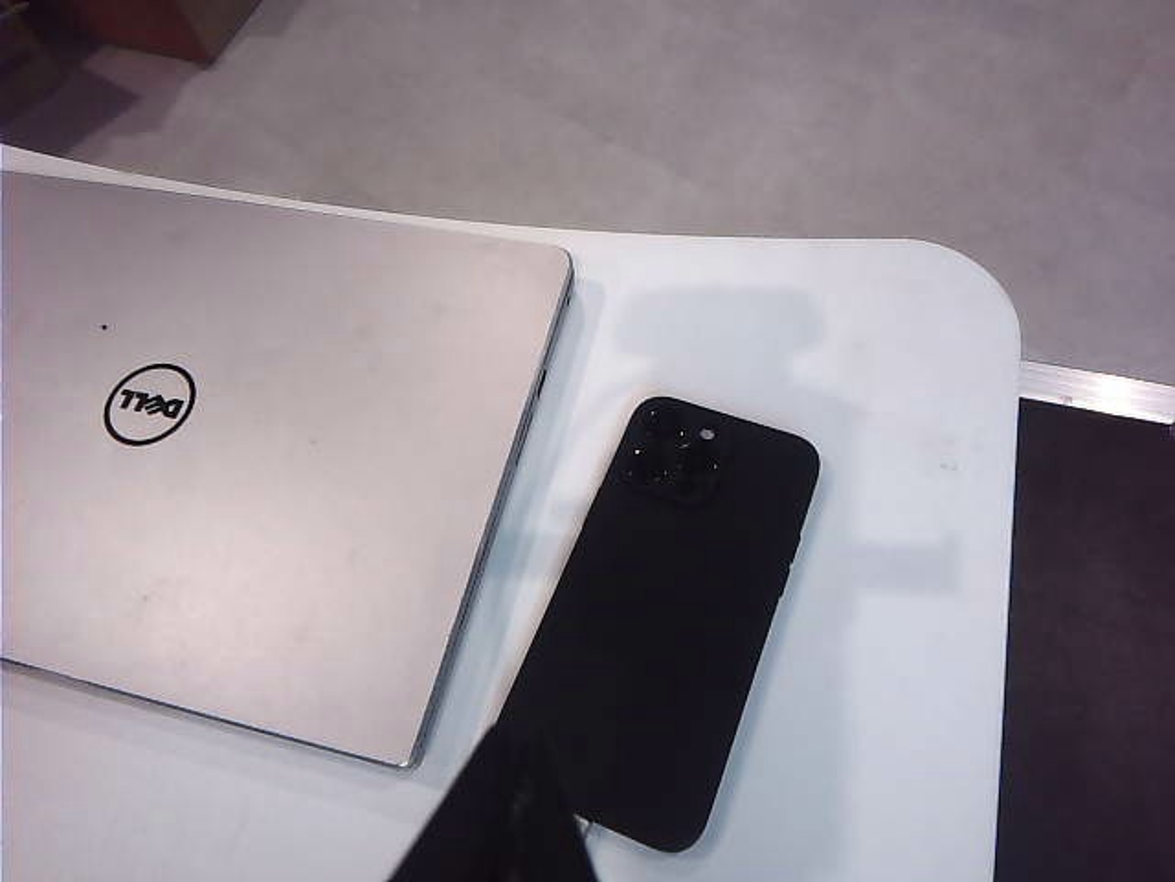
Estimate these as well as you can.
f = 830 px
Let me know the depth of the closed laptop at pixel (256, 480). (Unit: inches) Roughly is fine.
13 inches
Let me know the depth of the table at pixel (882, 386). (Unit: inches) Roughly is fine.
14 inches
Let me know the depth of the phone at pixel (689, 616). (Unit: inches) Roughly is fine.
12 inches
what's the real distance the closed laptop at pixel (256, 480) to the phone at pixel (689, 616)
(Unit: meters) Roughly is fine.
0.18 meters
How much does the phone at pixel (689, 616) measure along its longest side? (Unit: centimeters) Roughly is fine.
16 centimeters
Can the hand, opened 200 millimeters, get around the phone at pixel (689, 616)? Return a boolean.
True
